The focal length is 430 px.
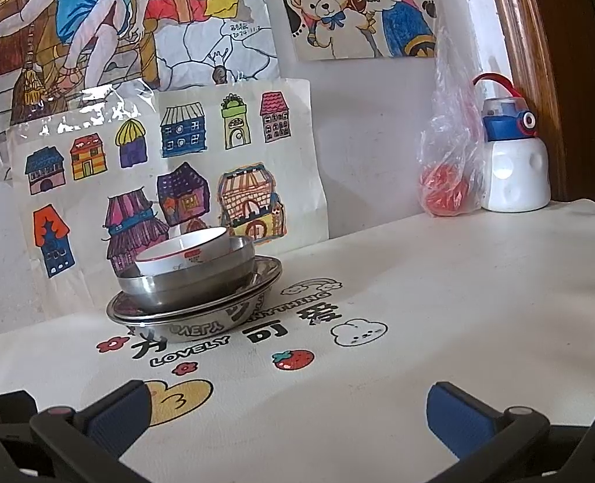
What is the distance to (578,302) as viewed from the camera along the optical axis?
269 mm

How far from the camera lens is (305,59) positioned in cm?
52.9

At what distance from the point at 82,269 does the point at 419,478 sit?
43.3 centimetres

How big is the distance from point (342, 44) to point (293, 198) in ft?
0.74

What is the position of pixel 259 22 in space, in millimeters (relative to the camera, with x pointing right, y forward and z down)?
(-47, 498, -280)

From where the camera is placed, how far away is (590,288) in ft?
0.93

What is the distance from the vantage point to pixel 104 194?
45.7 cm

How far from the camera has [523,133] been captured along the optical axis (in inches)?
19.89

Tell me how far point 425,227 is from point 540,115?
0.27 m

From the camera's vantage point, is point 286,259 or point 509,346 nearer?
point 509,346

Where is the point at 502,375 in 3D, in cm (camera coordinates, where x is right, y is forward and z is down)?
(11.6, 21.4, 7.3)

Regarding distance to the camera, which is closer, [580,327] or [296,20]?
[580,327]

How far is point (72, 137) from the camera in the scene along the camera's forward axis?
1.422 feet

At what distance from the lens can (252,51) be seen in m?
0.50

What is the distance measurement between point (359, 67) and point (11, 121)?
1.479 feet

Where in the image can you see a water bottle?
(515, 162)

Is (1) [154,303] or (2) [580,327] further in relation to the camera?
(1) [154,303]

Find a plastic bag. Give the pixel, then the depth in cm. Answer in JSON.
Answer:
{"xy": [449, 151], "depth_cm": 52.9}

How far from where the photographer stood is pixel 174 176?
48.4 cm
